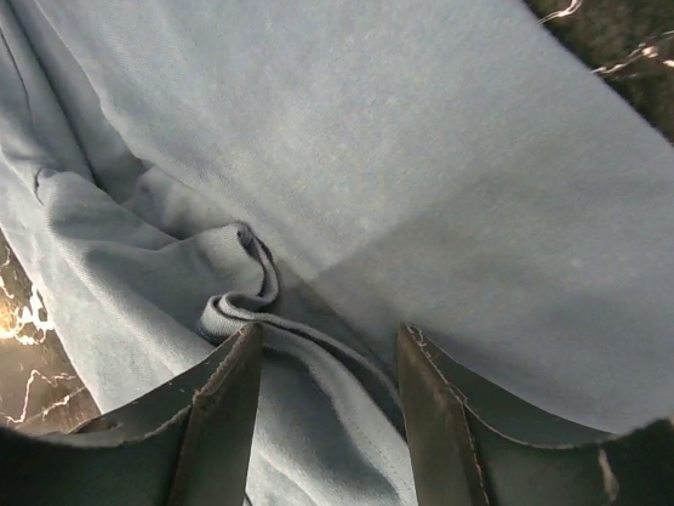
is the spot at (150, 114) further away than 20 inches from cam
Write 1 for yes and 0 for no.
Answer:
0
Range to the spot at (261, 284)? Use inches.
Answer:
approximately 6.4 inches
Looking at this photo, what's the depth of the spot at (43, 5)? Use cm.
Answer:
approximately 19.0 centimeters
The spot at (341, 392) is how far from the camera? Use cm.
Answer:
approximately 15.4 centimeters
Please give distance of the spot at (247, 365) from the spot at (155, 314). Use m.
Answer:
approximately 0.050 meters
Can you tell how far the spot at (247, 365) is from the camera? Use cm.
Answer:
approximately 12.1 centimeters
